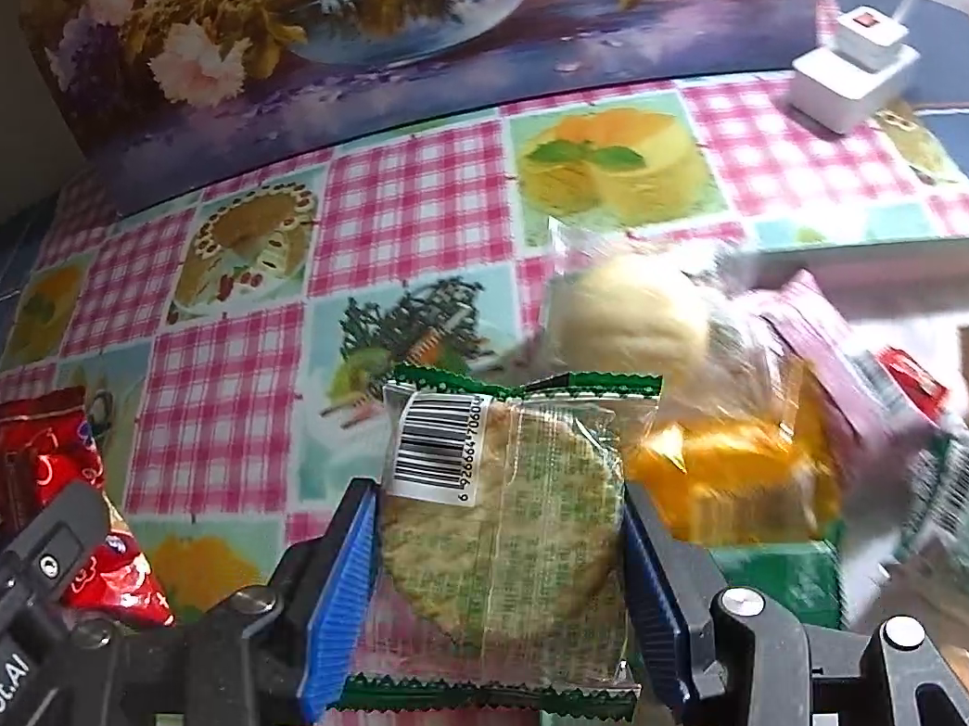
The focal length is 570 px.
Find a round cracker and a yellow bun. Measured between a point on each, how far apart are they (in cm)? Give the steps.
Round cracker: pixel (503, 569), depth ≈ 10.5 cm
Yellow bun: pixel (631, 313), depth ≈ 20.3 cm
Difference in the image plane ≈ 7.3 cm
Depth difference = 20.3 − 10.5 = 9.8 cm
Total distance = √(difference in the image plane² + depth difference²) = √(7.3² + 9.8²) = 12.2 cm
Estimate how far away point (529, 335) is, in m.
0.278
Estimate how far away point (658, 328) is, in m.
0.199
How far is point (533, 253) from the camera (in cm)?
30.2
